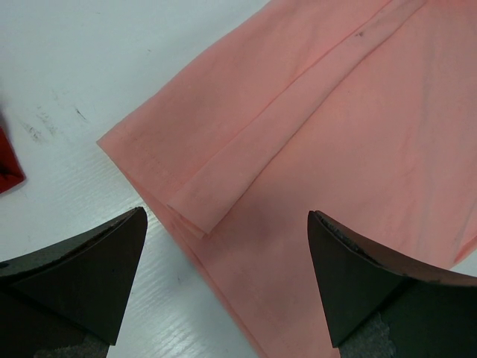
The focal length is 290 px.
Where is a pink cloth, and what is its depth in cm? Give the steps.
Location: (333, 107)
Endpoints: (248, 21), (433, 263)
Span in the image = sqrt((433 - 248)^2 + (263 - 21)^2) = 305 px
Actual span: about 27.1 cm
Distance = focal length * actual span / span in the image = 290 * 27.1 / 305 = 25.8 cm
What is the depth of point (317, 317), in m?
0.241
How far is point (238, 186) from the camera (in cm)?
24.2
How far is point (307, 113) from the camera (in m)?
0.255
